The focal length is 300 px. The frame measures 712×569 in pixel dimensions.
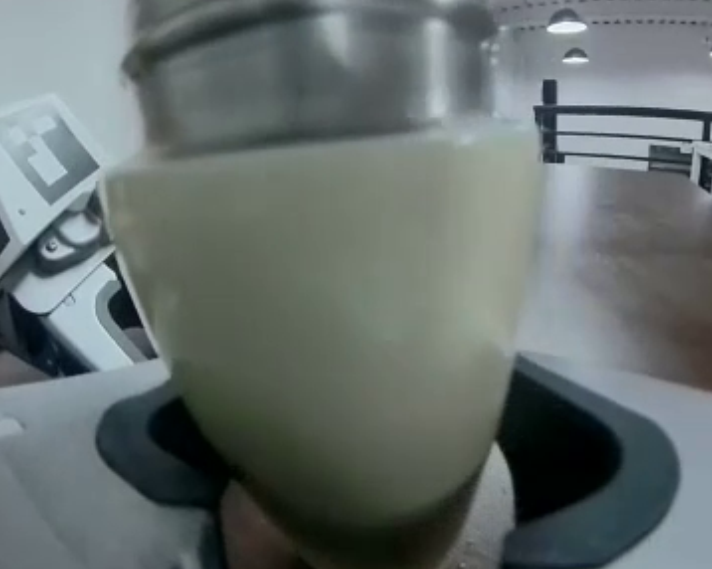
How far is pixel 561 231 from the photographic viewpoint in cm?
36.3

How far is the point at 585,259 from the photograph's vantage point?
0.29m

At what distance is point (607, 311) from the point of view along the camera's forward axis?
21.7 cm

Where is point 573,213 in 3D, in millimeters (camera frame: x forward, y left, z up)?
(415, -356, 100)

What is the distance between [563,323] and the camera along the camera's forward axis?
219 mm

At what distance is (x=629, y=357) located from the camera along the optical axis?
0.17 m

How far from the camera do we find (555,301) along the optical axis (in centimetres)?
24.5

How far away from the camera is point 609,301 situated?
22.6 centimetres

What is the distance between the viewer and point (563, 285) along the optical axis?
26.1cm

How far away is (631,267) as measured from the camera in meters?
0.26
